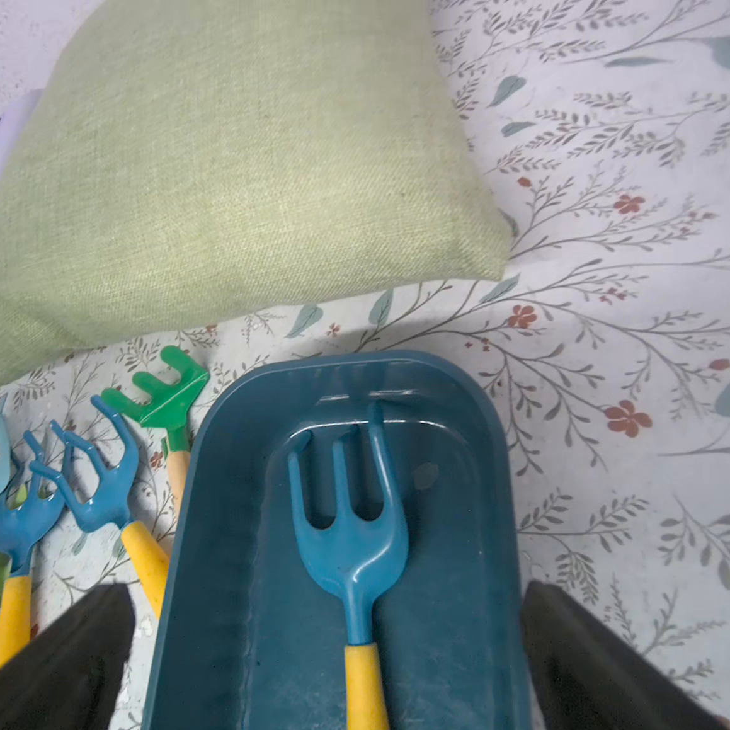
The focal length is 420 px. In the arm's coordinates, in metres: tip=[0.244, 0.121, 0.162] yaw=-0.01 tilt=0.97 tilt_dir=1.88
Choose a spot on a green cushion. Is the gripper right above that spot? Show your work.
Green cushion: pixel (240, 166)
Spot straight below the gripper: (448, 597)
Offset right in the image ≈ -0.069 m
Offset up in the image ≈ 0.198 m
Image right, in the arm's axes = (cos(yaw), sin(yaw)) = (cos(-0.01), sin(-0.01)) = (1.000, -0.010)
Image up, in the arm's axes = (-sin(yaw), cos(yaw)) = (0.010, 1.000)
Move = offset right · image right + offset up · image up = -0.069 · (1.000, -0.010) + 0.198 · (0.010, 1.000) = (-0.067, 0.199) m
Goal = tip + move = (0.244, 0.121) + (-0.067, 0.199) = (0.177, 0.320) m
Distance to move = √((-0.067)² + 0.199²) = 0.210 m
Lined up (within 0.02 m)? 0.210 ≥ 0.02, so no
